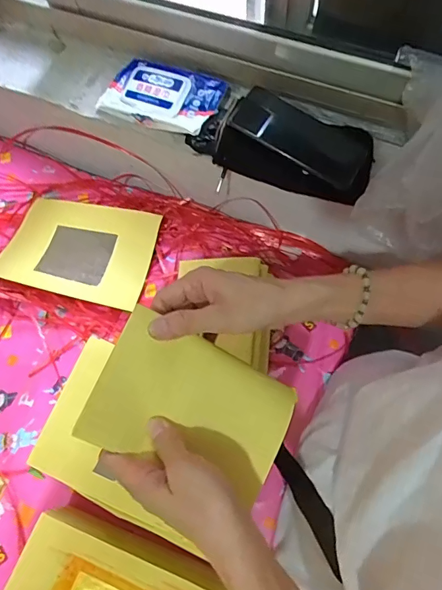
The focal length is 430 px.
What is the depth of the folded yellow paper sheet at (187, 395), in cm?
34.9
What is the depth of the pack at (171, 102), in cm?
59.6
